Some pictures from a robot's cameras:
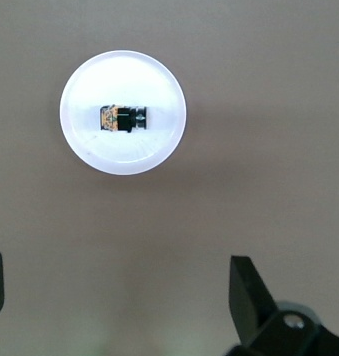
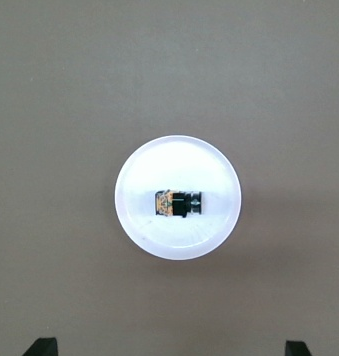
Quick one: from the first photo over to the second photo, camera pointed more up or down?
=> Up.
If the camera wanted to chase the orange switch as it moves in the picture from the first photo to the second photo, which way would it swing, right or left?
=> Right.
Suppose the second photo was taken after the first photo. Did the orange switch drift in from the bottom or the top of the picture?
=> The top.
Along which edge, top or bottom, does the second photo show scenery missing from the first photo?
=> Top.
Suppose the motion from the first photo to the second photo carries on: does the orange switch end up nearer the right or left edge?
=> Right.
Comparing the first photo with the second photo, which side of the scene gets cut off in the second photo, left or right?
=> Right.
